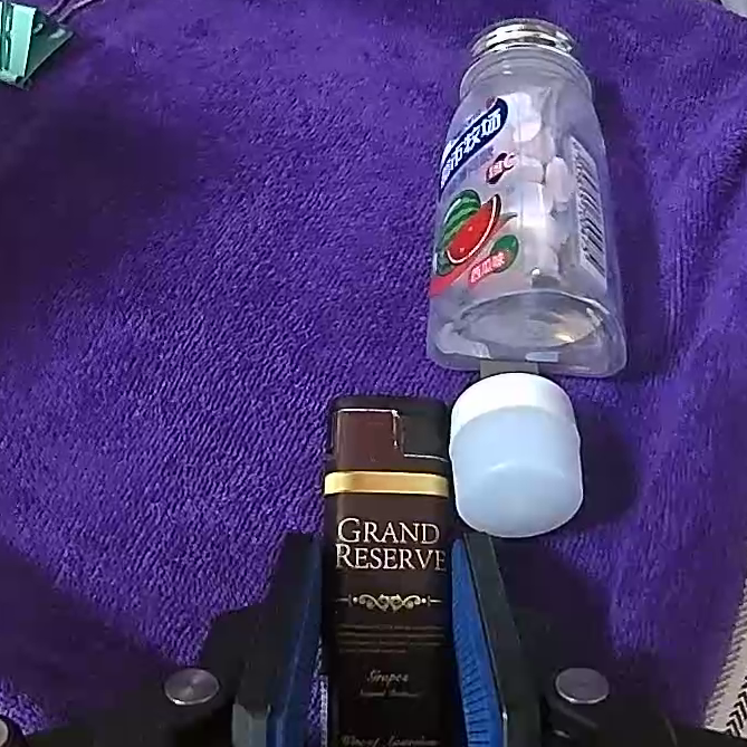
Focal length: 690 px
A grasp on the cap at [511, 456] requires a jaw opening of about 23 mm.
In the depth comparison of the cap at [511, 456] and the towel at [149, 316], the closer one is the cap.
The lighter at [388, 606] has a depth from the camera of 112 mm.
